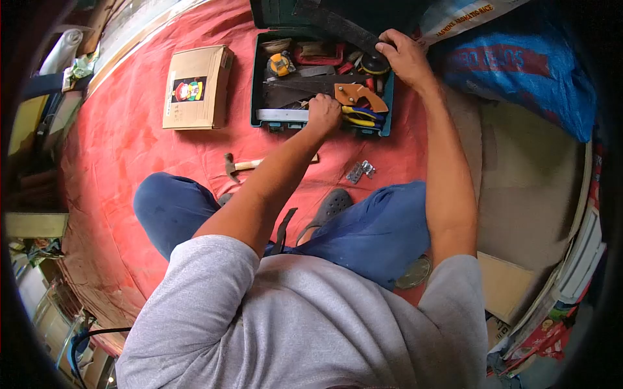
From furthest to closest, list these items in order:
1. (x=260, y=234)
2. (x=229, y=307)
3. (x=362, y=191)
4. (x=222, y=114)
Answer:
(x=362, y=191) → (x=222, y=114) → (x=260, y=234) → (x=229, y=307)

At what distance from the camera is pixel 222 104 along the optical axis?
0.54 m

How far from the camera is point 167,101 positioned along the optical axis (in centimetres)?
46.4

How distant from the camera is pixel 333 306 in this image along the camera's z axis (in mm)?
233

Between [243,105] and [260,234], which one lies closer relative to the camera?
[260,234]

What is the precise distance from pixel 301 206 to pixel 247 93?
0.42 m

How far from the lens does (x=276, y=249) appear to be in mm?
415

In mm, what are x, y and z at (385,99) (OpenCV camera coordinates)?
(235, -305, 541)

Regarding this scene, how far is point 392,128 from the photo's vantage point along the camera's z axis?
604 millimetres

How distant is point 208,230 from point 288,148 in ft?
0.63

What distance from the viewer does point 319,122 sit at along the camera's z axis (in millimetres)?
421

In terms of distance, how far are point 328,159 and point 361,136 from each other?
5.26 inches

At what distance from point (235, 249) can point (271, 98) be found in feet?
1.64

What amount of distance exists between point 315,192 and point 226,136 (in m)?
0.35

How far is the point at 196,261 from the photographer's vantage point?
0.551ft

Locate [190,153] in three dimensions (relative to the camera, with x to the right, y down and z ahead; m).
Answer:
(-0.412, -0.149, 0.585)

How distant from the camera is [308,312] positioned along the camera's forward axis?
0.21m

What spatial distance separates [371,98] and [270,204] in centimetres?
44.3

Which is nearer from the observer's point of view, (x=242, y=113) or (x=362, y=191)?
(x=242, y=113)

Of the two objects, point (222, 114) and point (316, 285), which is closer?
point (316, 285)

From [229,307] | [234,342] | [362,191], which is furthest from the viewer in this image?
[362,191]

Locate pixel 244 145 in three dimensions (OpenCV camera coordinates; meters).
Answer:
(-0.214, -0.169, 0.612)

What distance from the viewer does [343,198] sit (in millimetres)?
652
